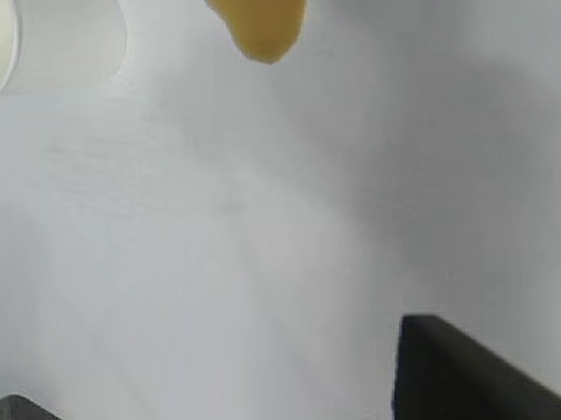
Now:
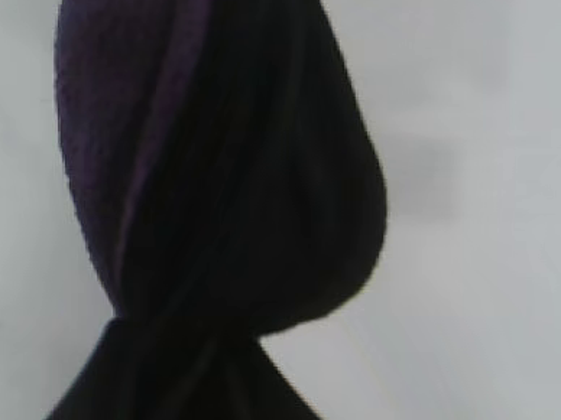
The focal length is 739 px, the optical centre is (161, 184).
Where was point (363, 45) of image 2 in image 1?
out of view
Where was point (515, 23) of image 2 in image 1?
out of view
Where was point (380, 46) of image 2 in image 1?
out of view
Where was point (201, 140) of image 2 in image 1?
out of view
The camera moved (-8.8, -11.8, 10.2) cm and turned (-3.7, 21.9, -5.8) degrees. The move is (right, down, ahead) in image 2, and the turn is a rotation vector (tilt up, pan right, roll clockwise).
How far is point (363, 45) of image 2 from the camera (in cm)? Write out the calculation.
In image 1: out of view, so can't triangulate
Estimated depth ~ 20.7 cm
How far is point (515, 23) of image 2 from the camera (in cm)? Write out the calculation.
In image 1: out of view, so can't triangulate
Estimated depth ~ 19.3 cm
